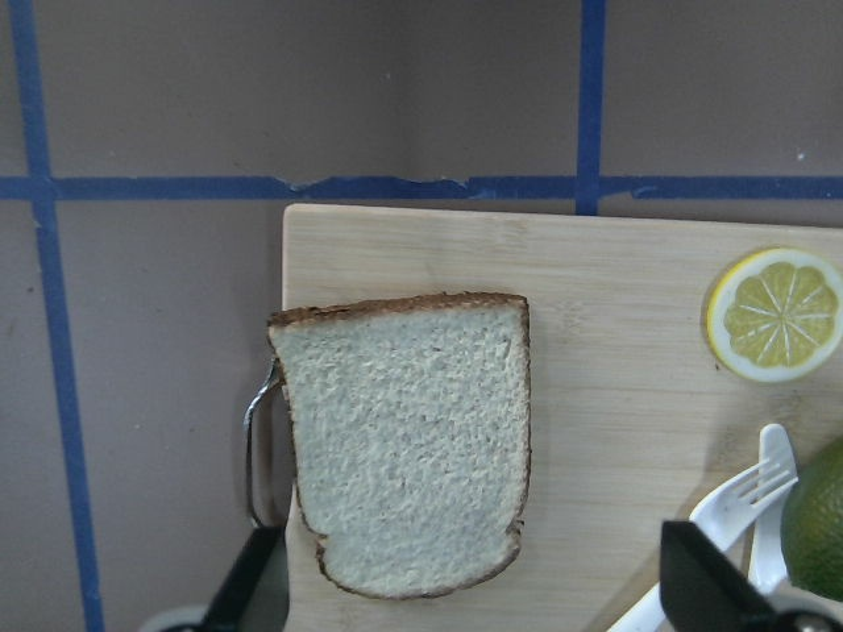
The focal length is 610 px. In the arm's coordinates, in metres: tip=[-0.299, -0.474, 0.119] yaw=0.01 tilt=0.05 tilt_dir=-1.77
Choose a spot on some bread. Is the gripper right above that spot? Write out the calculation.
Bread: pixel (408, 389)
Going straight down, the gripper lands at: (457, 432)
Gap right in the image ≈ -0.018 m
Gap up in the image ≈ 0.017 m
Image right, in the arm's axes = (cos(yaw), sin(yaw)) = (cos(0.01), sin(0.01)) = (1.000, 0.010)
Image up, in the arm's axes = (-sin(yaw), cos(yaw)) = (-0.010, 1.000)
Move = gap right × image right + gap up × image up = -0.018 × (1.000, 0.010) + 0.017 × (-0.010, 1.000) = (-0.018, 0.017) m
New position = tip + move = (-0.299, -0.474) + (-0.018, 0.017) = (-0.317, -0.457) m
Distance to move = √((-0.018)² + 0.017²) = 0.025 m
Lined up (within 0.02 m)? 0.025 ≥ 0.02, so no
